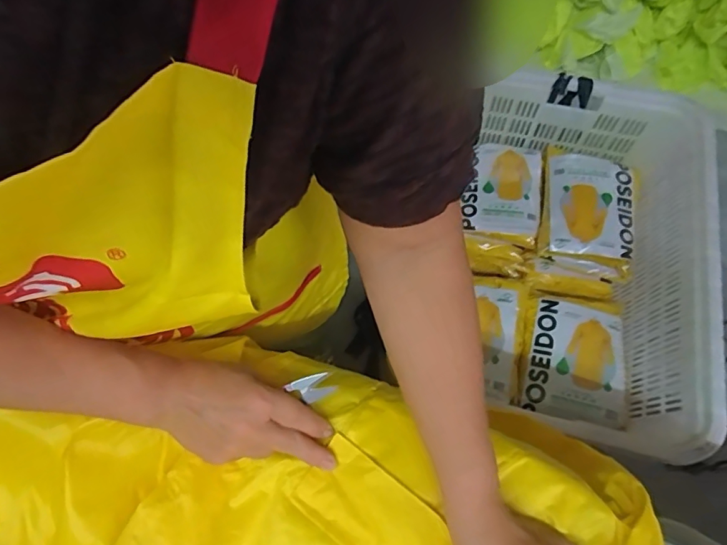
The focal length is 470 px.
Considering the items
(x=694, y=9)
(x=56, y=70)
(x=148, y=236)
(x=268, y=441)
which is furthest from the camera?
(x=694, y=9)

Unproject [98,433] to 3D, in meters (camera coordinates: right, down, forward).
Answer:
(-0.206, 0.125, 0.364)

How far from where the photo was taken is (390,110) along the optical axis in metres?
0.224

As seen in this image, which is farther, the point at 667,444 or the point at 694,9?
the point at 694,9

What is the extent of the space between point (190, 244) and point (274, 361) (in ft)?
0.727

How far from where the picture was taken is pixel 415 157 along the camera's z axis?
25.4 cm

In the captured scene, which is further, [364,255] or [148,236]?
[364,255]

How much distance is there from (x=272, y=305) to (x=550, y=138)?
3.340ft

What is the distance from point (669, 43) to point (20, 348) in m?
1.869

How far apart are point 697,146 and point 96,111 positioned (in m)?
1.164

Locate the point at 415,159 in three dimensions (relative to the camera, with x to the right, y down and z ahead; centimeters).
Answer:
(2.8, -6.1, 25.5)

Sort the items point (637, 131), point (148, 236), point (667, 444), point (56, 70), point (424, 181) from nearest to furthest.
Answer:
point (56, 70) → point (148, 236) → point (424, 181) → point (667, 444) → point (637, 131)

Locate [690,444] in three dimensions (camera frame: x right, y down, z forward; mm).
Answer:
(569, 299, 817)

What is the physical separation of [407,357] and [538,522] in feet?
0.546

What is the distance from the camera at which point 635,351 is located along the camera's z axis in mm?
1085

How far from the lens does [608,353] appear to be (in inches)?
41.28

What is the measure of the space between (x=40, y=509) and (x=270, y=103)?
379mm

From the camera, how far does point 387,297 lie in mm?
352

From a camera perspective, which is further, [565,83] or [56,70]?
[565,83]

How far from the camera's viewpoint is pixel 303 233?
43.6 centimetres

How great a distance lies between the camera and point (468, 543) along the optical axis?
315 mm

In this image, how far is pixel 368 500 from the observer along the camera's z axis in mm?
374

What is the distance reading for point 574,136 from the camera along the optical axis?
1203 mm
